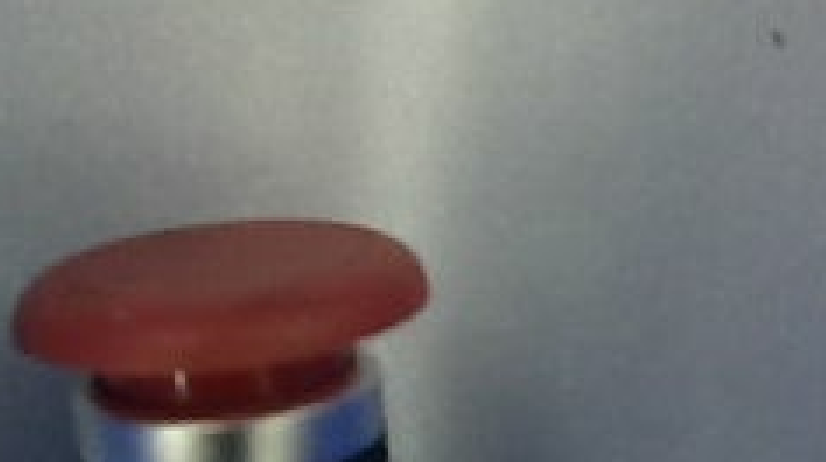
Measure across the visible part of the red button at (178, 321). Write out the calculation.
Real size ≈ 4.0 cm
Endpoints: (15, 332), (420, 305)
Size in the image = √((420 − 15)² + (332 − 305)²) = 406 px
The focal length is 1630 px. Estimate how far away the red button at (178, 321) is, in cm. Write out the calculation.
Depth = focal length × real size ÷ size in the image = 1630 × 4.0 ÷ 406 = 16.1 cm
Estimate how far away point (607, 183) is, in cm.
17.5
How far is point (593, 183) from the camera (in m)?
0.175
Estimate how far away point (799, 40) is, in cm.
17.1
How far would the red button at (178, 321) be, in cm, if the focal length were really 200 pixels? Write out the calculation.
Depth = focal length × real size ÷ size in the image = 200 × 4.0 ÷ 406 = 2.0 cm
